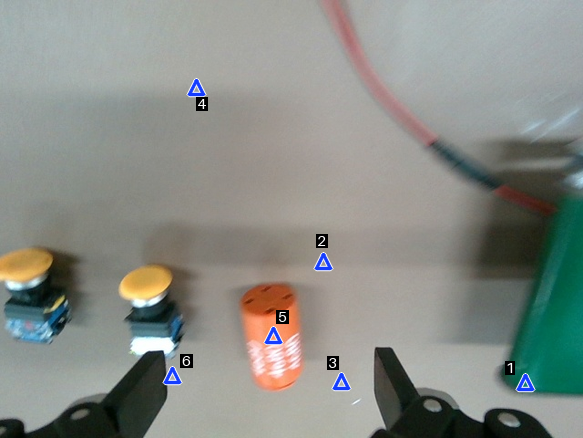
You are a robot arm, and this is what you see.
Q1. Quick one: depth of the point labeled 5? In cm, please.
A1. 27.5 cm

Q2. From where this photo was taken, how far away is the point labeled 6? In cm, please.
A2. 35.5 cm

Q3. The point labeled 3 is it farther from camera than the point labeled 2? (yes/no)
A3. Yes

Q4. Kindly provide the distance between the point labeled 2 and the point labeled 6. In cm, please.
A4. 20.1 cm

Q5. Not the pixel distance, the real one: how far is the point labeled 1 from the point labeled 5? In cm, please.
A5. 18.6 cm

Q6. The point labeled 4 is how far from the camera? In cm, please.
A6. 23.8 cm

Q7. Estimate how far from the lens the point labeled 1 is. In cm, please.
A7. 25.0 cm

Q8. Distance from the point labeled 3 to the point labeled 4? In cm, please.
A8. 29.6 cm

